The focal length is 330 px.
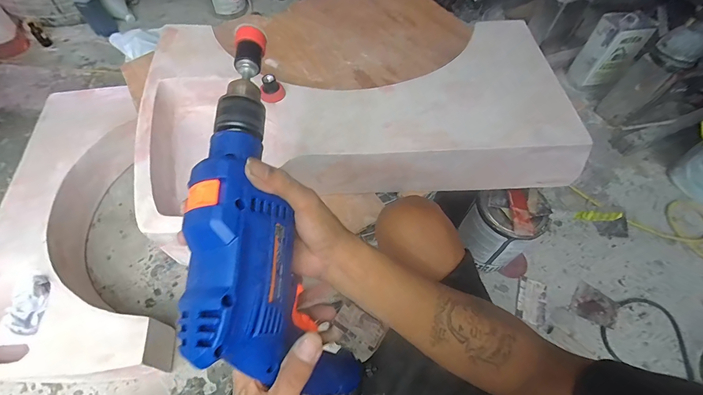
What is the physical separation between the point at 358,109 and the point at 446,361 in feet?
1.485

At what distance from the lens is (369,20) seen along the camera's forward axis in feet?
3.258

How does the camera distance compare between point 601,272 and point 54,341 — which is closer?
point 54,341

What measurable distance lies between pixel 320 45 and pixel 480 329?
33.16 inches

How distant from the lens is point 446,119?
0.592 meters

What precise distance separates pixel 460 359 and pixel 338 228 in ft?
0.589

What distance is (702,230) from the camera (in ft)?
3.081

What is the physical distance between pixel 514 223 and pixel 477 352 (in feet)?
1.517

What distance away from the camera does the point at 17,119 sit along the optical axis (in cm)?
115.5

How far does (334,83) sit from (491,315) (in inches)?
26.97

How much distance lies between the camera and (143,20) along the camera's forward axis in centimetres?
143.3

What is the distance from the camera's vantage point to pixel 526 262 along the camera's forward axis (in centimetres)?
87.3

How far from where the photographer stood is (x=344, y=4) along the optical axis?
1.031m

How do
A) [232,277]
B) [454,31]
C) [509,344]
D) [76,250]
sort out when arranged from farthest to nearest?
1. [454,31]
2. [76,250]
3. [509,344]
4. [232,277]

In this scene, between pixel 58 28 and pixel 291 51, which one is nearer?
pixel 291 51

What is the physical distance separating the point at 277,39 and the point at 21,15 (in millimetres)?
1295

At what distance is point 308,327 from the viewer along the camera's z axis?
0.973 ft

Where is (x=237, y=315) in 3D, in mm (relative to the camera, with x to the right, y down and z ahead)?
(-77, 80, 220)

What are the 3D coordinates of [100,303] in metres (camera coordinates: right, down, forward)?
(-0.607, 0.258, 0.790)

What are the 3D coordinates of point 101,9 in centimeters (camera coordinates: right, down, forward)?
(-101.4, -76.3, 132.3)

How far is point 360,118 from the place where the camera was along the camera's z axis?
24.09 inches

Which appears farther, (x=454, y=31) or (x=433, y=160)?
(x=454, y=31)

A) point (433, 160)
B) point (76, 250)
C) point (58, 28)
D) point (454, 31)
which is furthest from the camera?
point (58, 28)
